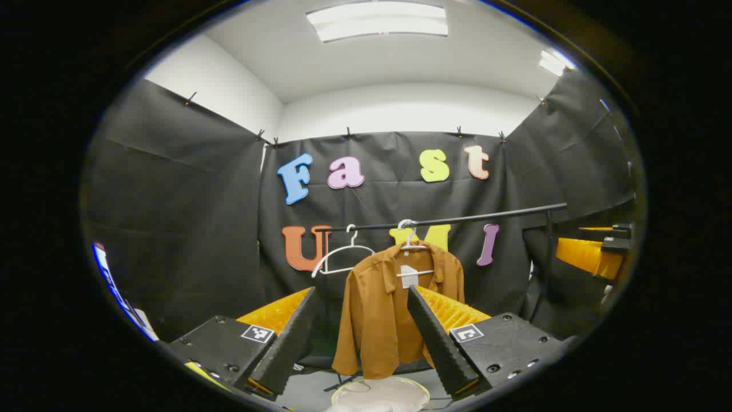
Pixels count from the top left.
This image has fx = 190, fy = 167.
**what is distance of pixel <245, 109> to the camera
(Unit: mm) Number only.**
1125

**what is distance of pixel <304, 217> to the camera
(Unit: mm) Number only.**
962

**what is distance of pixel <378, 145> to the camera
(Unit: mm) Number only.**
1012

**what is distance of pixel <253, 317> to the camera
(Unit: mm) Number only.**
84

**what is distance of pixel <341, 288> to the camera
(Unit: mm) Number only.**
865

